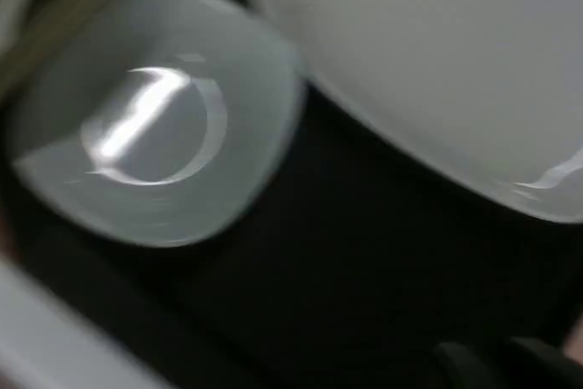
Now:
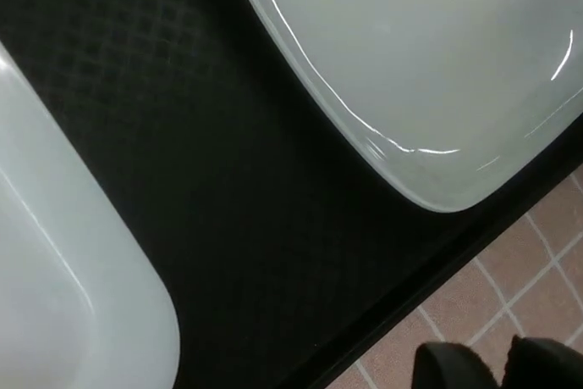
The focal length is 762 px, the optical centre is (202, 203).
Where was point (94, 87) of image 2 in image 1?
[224, 236]
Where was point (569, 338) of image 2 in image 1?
out of view
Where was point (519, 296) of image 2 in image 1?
out of view
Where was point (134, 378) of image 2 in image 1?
out of view
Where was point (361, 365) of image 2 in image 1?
out of view
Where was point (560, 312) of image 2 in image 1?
out of view
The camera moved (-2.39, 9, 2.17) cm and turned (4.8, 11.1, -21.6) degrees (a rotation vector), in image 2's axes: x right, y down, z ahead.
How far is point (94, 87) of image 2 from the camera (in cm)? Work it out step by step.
Match in image 1: (224, 236)
Lens distortion: small
Without the rotation = (224, 236) rotated by (-4.8, -11.1, 21.6) degrees = (52, 278)
Disparity in y = 278 - 87 = 191 px
Pixels from centre = 278 - 203 = 75 px
Depth = (focal length * move down - pixels from centre * move ahead) / disparity = (762 * 9 - 75 * 2.17) / 191 = (6858 - 162.75) / 191 = 6695.25 / 191 = 35.1 cm
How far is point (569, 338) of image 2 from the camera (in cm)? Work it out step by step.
Match in image 1: out of view, so can't triangulate
Depth: about 43.5 cm
